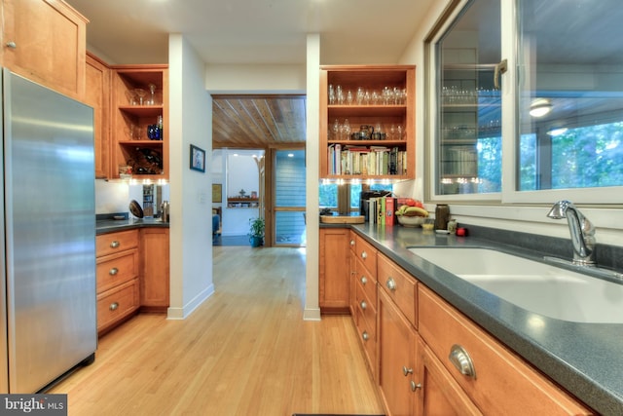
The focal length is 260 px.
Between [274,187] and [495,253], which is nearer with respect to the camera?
[495,253]

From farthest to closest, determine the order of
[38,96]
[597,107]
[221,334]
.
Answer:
1. [221,334]
2. [38,96]
3. [597,107]

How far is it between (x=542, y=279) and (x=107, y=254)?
269cm

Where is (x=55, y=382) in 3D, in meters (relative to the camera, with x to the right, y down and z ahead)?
(-1.47, 1.00, 1.49)

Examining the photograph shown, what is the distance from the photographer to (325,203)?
584 cm

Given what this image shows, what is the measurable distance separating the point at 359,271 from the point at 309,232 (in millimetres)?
681

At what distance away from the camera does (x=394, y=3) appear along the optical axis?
207 centimetres

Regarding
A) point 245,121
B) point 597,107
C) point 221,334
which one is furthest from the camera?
point 245,121

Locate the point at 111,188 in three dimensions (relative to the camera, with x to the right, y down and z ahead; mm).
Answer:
(-2109, -205, 2736)

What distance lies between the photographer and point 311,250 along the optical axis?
2.43 metres

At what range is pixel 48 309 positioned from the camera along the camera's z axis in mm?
1388

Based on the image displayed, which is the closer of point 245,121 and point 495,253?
point 495,253

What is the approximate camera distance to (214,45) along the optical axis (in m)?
2.60

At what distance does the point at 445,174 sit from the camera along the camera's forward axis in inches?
85.4

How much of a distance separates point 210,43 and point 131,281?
7.82ft

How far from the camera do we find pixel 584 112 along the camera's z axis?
3.46 ft

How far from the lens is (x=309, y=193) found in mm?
2438

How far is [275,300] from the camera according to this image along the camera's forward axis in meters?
2.86

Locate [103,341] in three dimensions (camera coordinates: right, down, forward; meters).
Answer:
(-1.60, 1.03, 2.00)

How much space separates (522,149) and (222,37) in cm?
261

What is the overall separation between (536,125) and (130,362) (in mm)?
2788

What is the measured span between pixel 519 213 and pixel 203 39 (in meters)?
2.91

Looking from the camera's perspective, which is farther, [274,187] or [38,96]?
[274,187]
